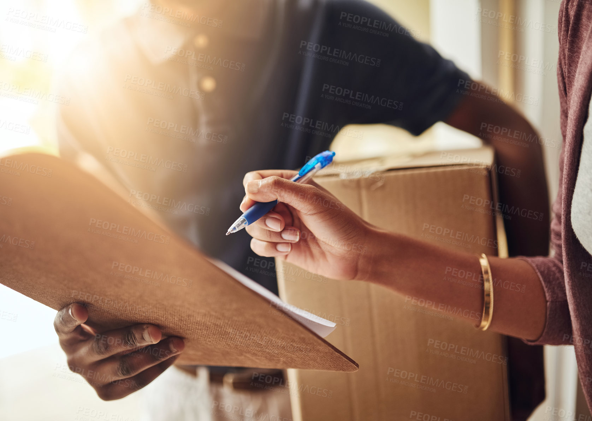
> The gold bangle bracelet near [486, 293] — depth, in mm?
385 mm.
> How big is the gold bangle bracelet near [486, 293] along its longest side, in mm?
70 mm.
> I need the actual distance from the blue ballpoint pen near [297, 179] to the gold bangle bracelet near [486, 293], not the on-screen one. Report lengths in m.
0.207 m.
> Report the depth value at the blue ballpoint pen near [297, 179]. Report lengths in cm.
38.7 cm.
